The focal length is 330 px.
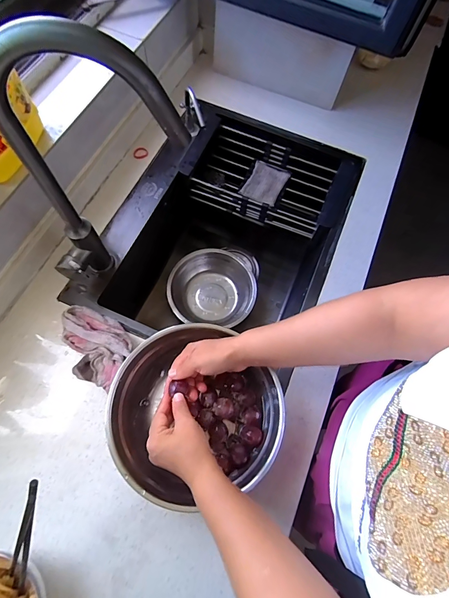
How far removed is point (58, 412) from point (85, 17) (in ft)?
2.547

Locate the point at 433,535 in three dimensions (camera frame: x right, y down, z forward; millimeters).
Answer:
(137, 155, 213)

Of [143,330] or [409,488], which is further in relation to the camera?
[143,330]

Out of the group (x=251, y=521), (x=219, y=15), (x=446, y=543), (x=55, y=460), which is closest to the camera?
(x=446, y=543)

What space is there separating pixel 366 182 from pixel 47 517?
88.3cm

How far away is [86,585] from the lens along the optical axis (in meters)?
0.451

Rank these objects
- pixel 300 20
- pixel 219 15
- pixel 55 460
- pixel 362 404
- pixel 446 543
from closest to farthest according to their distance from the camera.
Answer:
pixel 446 543 → pixel 362 404 → pixel 55 460 → pixel 300 20 → pixel 219 15

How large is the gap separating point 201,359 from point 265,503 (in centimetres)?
25.2

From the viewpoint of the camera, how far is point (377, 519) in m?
0.247

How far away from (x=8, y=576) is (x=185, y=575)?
22.9cm

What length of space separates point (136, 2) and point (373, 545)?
1.004m

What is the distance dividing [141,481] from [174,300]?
0.417 m

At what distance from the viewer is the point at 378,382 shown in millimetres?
437

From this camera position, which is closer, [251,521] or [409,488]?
[409,488]

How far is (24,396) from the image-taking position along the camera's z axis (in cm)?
53.9

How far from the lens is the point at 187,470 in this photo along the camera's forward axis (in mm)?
387

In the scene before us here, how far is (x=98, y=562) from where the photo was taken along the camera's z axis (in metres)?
0.460

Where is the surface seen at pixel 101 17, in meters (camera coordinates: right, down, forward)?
(-0.260, -0.597, 0.692)

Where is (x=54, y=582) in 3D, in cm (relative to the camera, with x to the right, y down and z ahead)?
(-23.3, 39.0, 44.8)

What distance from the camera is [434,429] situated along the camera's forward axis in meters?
0.243

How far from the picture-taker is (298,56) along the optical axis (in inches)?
27.99

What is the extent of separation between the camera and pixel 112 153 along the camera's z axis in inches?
28.44

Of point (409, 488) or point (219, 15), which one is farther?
point (219, 15)
